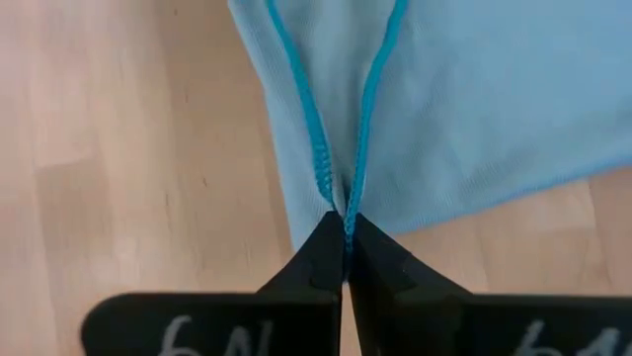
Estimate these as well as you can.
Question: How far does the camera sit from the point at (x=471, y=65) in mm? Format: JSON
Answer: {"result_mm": 139}

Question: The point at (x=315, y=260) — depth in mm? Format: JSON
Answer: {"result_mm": 70}

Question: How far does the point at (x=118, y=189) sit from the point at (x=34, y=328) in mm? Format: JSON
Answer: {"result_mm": 98}

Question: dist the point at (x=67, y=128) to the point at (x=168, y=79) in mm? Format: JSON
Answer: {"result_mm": 69}

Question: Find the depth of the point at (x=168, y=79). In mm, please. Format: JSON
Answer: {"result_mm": 170}

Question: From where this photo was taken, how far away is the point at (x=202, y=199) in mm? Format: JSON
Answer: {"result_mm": 165}

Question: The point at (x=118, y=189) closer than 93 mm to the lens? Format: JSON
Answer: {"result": false}

